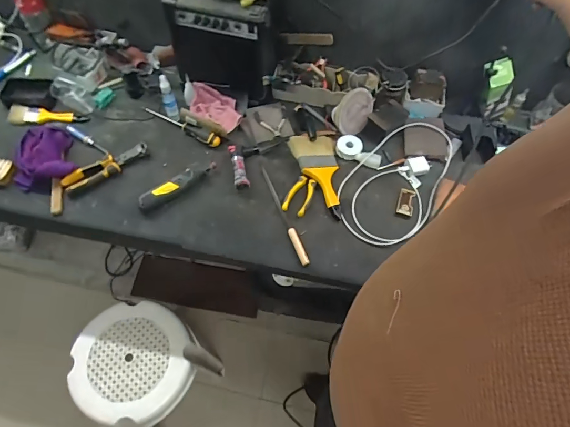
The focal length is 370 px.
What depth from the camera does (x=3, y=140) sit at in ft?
2.92

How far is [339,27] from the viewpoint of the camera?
90.3 cm

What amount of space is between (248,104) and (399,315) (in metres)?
0.78

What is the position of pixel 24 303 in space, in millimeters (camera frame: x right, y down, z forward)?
(-1005, 347, 1387)

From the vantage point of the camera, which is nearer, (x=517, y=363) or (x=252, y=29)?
(x=517, y=363)

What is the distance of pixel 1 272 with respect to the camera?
144.3cm

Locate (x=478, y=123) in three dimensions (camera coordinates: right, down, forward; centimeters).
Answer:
(50.7, -23.6, 100.3)

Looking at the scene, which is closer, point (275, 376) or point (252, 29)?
point (252, 29)

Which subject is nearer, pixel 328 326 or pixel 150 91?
pixel 150 91

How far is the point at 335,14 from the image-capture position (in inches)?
34.86

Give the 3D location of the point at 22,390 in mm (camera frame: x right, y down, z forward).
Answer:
(-990, 668, 1349)

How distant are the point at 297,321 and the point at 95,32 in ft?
3.83

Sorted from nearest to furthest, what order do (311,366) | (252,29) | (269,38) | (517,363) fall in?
(517,363) < (252,29) < (269,38) < (311,366)

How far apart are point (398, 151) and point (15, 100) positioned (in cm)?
99.7

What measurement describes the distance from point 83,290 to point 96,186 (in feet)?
2.66

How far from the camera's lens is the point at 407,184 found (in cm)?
90.5

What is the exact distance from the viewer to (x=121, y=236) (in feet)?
2.70

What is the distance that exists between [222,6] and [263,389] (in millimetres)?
1236

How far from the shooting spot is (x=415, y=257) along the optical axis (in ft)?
1.15

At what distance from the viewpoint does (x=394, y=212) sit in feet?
2.85

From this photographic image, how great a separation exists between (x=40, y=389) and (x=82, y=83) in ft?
3.82

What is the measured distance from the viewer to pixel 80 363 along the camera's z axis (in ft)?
3.11

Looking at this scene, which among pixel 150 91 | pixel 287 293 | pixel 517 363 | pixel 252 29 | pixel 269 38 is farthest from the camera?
pixel 287 293
